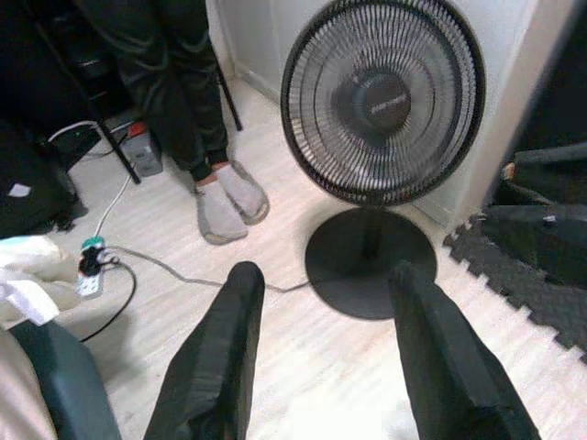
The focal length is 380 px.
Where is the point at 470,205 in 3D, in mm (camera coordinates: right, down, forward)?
(428, -35, 911)

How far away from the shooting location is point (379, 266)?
0.889 m

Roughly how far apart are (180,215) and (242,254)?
0.800ft

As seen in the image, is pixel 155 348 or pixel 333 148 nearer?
pixel 333 148

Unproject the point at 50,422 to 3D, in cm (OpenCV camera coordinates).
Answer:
(-33.3, 27.4, 50.6)

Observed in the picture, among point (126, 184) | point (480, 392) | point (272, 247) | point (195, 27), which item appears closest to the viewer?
point (480, 392)

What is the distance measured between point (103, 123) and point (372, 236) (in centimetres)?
81.7

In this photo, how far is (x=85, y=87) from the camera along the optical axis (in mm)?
1044

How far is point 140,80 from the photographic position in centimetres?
81.6

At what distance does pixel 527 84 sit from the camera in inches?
26.31

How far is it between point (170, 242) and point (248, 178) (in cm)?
28.2

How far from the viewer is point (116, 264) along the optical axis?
98.9 cm

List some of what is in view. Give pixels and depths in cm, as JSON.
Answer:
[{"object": "black fan", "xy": [382, 102], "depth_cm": 56.3}]

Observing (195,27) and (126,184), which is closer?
(195,27)

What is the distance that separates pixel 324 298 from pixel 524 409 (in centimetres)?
81.8

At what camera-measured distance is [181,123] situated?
0.916 m

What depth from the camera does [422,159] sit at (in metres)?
0.621

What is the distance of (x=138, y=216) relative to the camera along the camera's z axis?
1.096 m
